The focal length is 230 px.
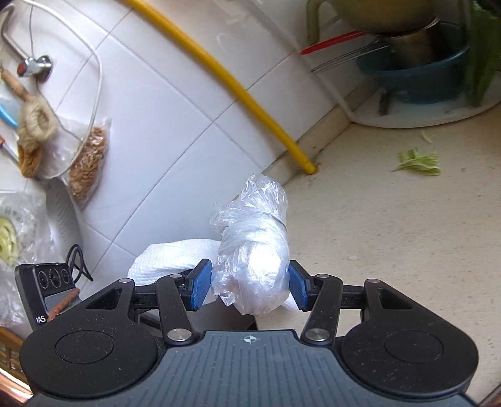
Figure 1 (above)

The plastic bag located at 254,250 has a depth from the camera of 126 millimeters.
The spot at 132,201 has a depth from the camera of 385 millimeters.
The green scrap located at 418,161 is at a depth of 236 millimeters.
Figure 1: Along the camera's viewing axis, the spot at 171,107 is 315 millimeters out.
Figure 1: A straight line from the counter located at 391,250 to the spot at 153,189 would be 366 millimeters long.
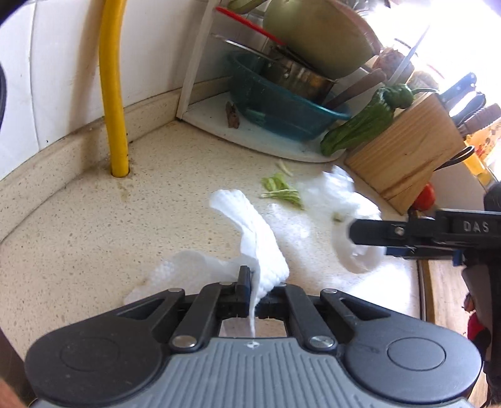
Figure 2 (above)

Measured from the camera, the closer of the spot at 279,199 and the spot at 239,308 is the spot at 239,308.
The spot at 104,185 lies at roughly 213 millimeters from the camera.
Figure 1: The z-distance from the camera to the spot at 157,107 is 309 millimeters.
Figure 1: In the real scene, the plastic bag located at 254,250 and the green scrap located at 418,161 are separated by 252 millimeters, point to point.
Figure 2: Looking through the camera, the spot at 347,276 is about 271 millimeters away.
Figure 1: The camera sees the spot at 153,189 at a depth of 382 millimeters.
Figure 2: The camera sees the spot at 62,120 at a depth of 136 millimeters.
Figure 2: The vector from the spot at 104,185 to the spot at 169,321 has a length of 201 millimeters.
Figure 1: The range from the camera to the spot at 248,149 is 377 millimeters.
